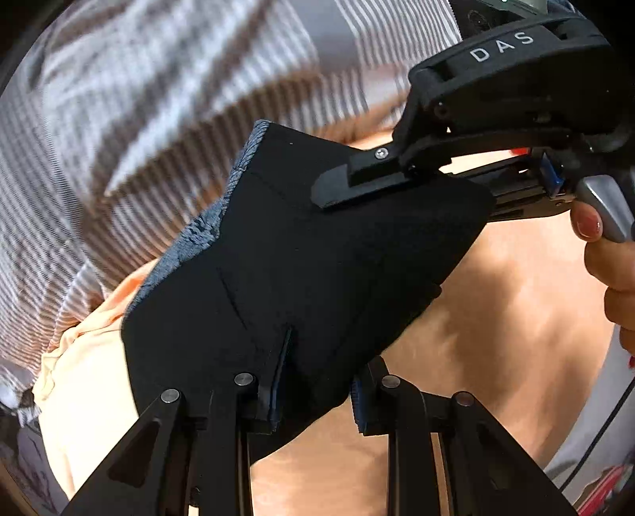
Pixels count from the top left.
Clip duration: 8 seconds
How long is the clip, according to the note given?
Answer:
The clip is 8 seconds long.
Which is closer to where the photo was taken from, the spot at pixel column 111, row 286 or the grey-and-white striped duvet seen at column 139, row 131?
Answer:
the grey-and-white striped duvet seen at column 139, row 131
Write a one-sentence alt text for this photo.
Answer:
Black grippers hold a piece of dark fabric above an orange sheet, with more bedding or cloth around it.
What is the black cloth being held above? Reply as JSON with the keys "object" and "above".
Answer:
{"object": "black cloth", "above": "orange sheet"}
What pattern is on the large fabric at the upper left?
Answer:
Grey and white stripes
